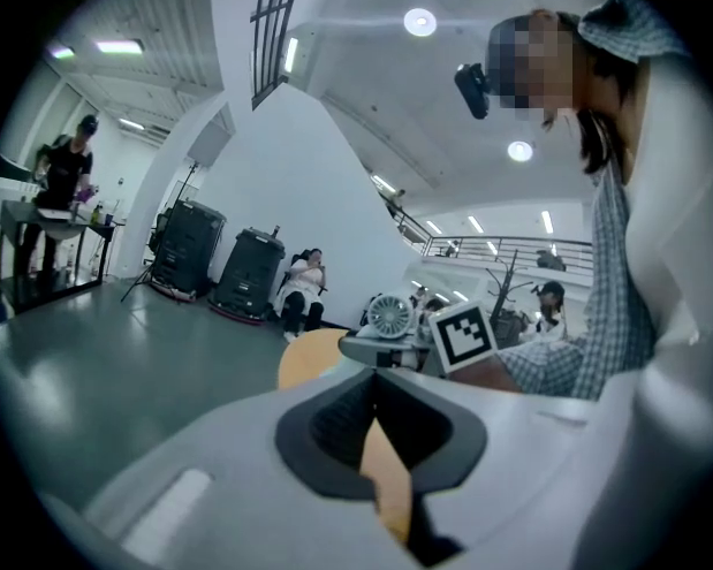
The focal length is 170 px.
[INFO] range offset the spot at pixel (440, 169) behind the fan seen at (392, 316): 3.66 metres
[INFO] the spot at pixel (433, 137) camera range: 3.12 metres
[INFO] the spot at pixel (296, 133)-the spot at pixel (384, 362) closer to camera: The spot at pixel (384, 362)
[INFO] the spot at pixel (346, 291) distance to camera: 2.72 metres
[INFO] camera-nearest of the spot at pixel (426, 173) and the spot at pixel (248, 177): The spot at pixel (248, 177)
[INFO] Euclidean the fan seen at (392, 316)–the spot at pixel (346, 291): 2.52 metres
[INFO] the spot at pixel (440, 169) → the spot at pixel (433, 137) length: 0.95 metres
